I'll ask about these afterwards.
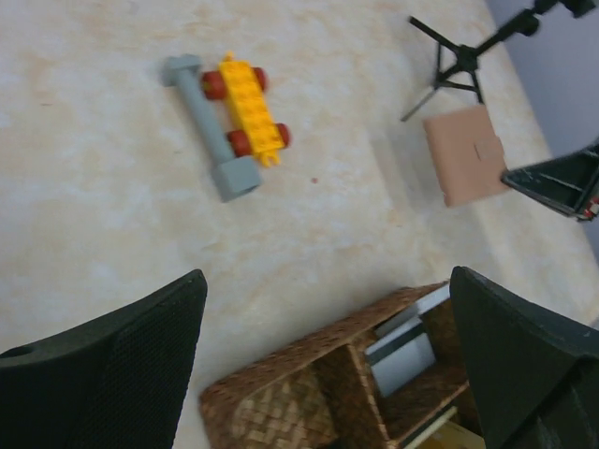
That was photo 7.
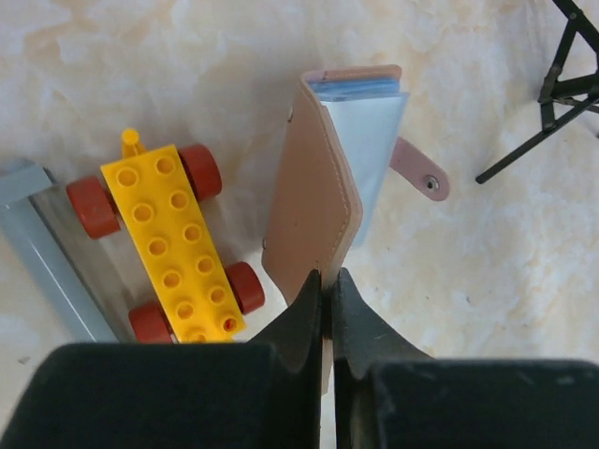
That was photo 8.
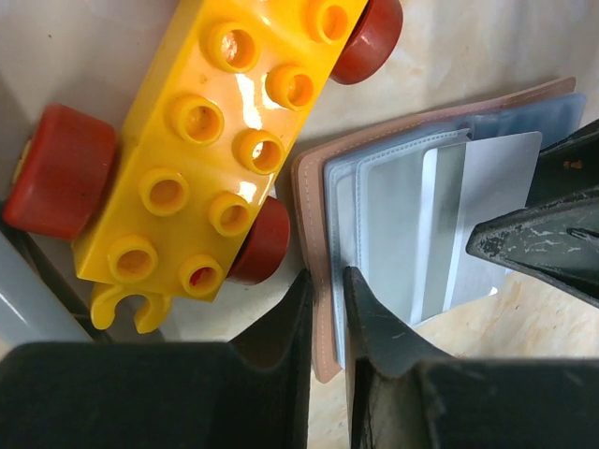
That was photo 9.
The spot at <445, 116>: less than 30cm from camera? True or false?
true
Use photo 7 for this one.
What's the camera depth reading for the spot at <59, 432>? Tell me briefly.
The camera is 7.0cm from the spot at <59, 432>.
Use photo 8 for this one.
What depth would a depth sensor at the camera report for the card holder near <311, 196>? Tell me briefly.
I'd say 14.3cm.
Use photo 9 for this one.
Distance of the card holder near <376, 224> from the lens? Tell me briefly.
14.8cm.
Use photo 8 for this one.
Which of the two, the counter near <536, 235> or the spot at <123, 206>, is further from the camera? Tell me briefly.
The counter near <536, 235> is further away.
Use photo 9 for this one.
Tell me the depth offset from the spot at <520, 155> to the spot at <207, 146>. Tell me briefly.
-7.4cm, approximately.
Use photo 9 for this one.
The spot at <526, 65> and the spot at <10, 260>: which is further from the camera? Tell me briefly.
My answer is the spot at <526, 65>.
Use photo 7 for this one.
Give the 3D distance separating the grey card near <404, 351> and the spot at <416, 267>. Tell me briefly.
About 10.1cm apart.
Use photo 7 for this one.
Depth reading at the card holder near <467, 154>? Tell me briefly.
44.0cm from the camera.
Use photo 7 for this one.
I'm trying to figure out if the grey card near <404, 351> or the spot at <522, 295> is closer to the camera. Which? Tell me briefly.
The grey card near <404, 351>, it seems.
